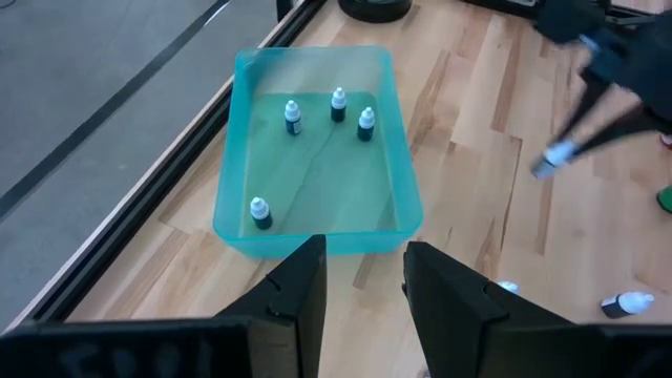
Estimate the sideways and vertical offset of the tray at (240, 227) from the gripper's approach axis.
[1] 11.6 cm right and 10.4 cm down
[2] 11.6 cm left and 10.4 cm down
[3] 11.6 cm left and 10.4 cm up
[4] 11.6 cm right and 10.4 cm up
2
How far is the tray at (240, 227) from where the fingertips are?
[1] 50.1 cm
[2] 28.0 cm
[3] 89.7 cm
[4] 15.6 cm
2
